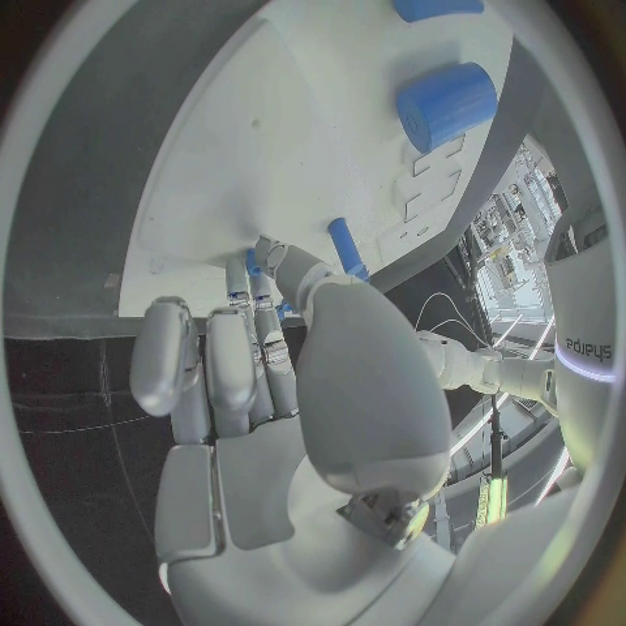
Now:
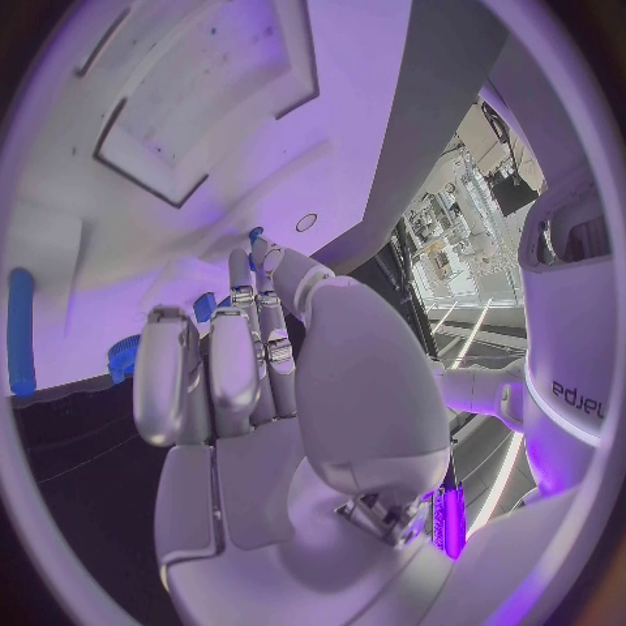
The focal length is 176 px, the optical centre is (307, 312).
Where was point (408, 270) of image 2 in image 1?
[474, 272]
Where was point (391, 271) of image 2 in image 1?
[459, 272]
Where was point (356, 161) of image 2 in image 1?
[449, 200]
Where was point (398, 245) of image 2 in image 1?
[464, 248]
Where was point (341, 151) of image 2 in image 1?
[444, 198]
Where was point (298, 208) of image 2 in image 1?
[419, 223]
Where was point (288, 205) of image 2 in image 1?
[417, 222]
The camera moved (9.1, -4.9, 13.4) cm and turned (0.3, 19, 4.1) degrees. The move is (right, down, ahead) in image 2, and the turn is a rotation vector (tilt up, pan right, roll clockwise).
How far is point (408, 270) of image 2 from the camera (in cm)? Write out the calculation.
Match in image 1: (474, 272)
Lens distortion: too large to triangulate
Depth by eye: about 62.1 cm
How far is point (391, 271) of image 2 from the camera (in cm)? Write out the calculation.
Match in image 1: (459, 272)
Lens distortion: too large to triangulate
Depth by eye: about 67.6 cm
